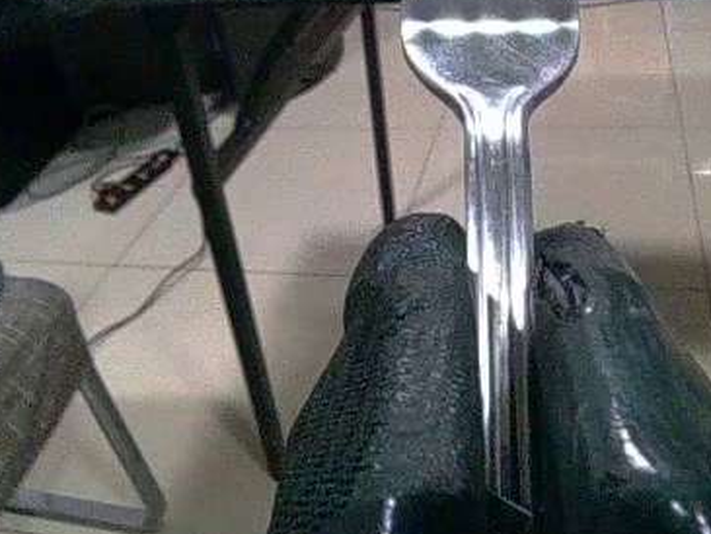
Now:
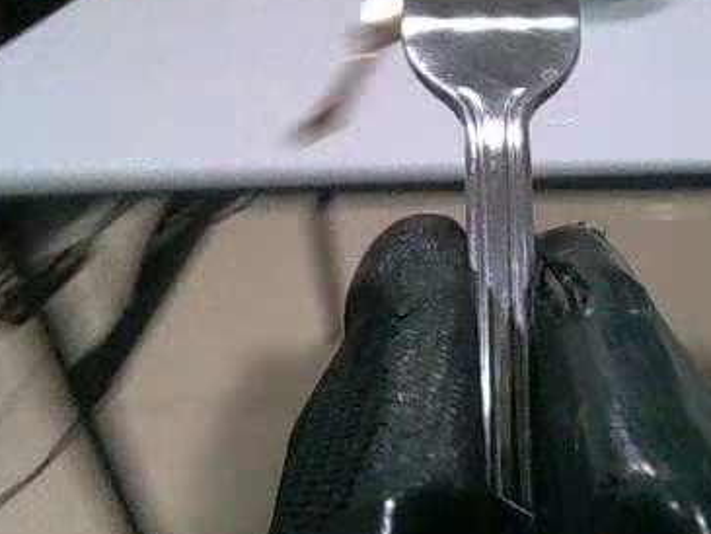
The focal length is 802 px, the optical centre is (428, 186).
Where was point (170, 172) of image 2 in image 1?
out of view
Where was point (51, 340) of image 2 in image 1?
[187, 131]
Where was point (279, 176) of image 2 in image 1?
out of view
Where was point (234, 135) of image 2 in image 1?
out of view
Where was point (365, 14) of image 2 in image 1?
out of view
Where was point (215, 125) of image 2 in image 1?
out of view
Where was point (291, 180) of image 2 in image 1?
out of view
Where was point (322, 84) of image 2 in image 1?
out of view
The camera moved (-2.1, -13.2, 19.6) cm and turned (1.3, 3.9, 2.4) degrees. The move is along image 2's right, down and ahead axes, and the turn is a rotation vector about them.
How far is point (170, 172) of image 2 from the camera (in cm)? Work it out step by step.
Same point in image 1: out of view, so can't triangulate
Estimated depth: about 41.1 cm
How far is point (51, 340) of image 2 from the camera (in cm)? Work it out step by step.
Same point in image 1: (187, 131)
Lens distortion: small
With the camera's turn undone = (187, 131) rotated by (-1.3, -3.9, -2.4) degrees = (125, 160)
Shift in y = 160 - 340 = -180 px
Pixels from centre = 160 - 186 = -26 px
Depth = (focal length * move down - pixels from centre * move ahead) / shift = (802 * (-13.2) - (-26) * 19.6) / (-180) = (-10586.4 - (-509.6)) / (-180) = -10076.8 / (-180) = 56.0 cm
